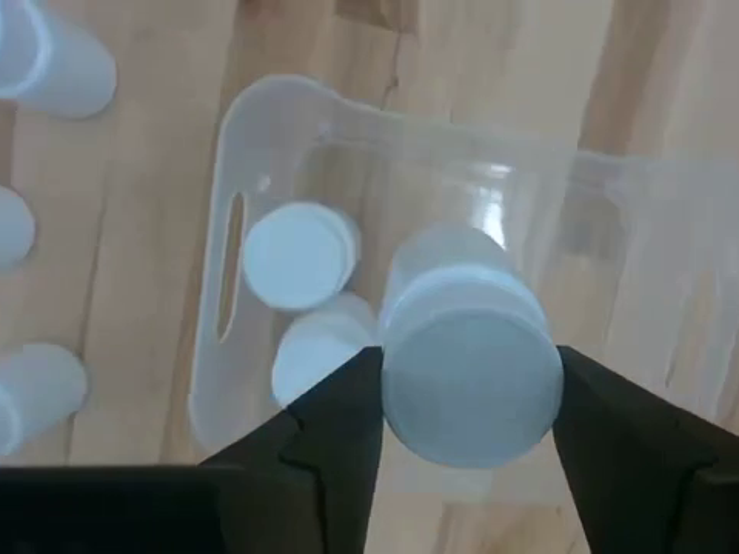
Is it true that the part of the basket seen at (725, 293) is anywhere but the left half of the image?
yes
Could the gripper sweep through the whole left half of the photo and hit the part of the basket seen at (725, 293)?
no
